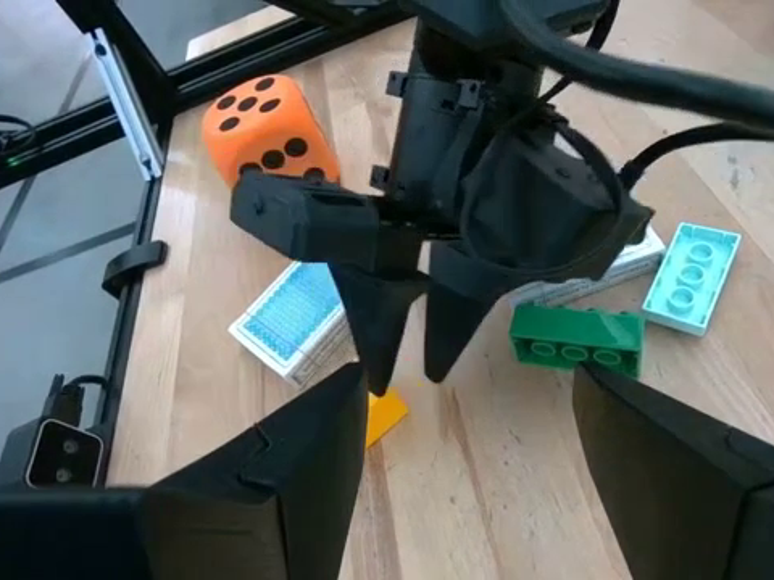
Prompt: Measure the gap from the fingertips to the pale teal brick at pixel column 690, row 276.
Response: approximately 8.7 inches

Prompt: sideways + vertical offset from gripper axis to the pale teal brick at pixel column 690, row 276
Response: right by 5.4 inches, then down by 1.4 inches

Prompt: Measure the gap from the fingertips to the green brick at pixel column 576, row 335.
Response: approximately 6.4 inches

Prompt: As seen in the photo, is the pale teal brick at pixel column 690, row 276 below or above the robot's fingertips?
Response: above

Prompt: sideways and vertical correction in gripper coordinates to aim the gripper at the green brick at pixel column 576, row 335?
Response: right by 2.6 inches, then down by 2.2 inches

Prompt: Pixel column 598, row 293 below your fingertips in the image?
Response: no

